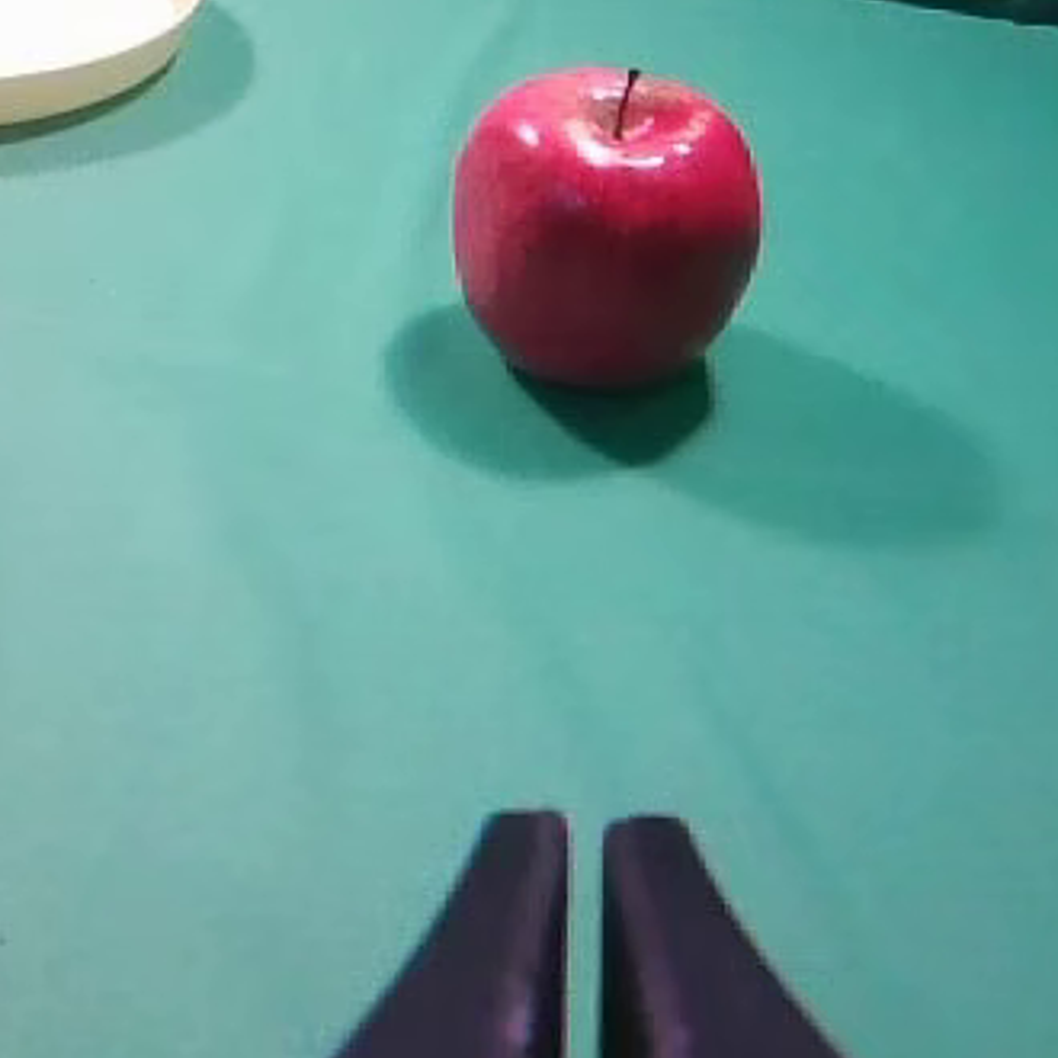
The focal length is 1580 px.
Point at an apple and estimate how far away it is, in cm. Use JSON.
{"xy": [610, 197], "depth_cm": 37.1}
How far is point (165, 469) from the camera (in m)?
0.369
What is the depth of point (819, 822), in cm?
30.5
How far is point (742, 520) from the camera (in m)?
0.377
